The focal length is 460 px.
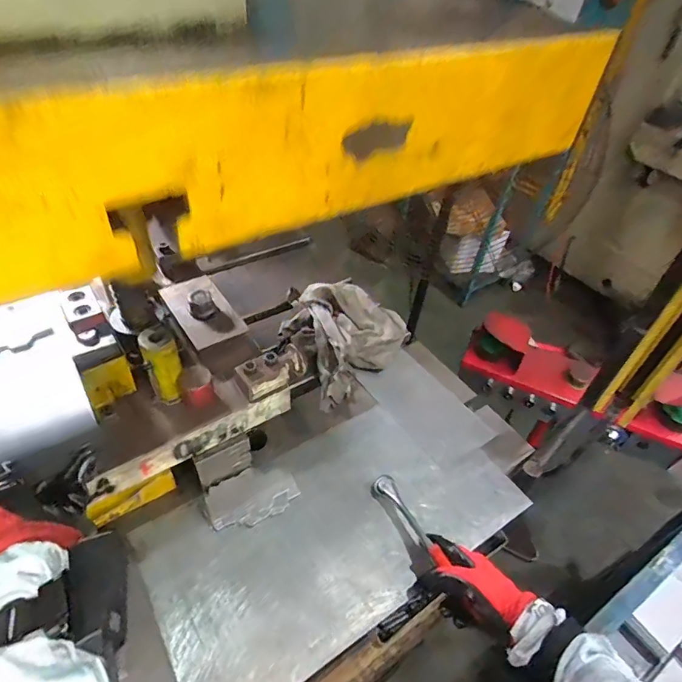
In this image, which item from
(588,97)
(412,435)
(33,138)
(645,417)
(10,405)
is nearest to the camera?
(33,138)

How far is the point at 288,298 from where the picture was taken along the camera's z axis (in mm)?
955

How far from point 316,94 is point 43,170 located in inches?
5.38

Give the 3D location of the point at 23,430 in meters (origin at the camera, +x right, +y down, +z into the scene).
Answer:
(-0.311, 0.088, 0.451)

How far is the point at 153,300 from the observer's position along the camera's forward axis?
0.702m

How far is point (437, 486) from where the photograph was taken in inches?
26.92

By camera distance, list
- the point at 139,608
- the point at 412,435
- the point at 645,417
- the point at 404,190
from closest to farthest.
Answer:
the point at 404,190 → the point at 139,608 → the point at 412,435 → the point at 645,417

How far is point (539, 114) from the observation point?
0.368m

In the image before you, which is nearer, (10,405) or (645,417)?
(10,405)

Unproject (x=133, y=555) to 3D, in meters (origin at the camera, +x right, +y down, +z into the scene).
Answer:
(-0.263, 0.272, 0.583)

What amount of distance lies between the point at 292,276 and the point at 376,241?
1.918 meters

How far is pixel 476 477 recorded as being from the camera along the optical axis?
695 mm

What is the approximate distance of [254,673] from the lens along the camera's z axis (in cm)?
51.1

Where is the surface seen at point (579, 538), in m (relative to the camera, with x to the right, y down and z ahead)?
(1.023, 0.848, 1.977)

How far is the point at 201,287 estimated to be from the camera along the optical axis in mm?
684

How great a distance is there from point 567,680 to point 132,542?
0.512 m

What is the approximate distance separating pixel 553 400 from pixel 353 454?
2.362ft

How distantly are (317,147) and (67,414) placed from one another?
0.384 metres

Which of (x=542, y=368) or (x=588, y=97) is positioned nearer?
(x=588, y=97)

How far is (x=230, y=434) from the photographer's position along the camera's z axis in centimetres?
61.4

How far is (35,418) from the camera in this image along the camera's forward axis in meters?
0.463

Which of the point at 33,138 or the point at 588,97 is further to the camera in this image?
the point at 588,97

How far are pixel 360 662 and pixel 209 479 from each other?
0.885m
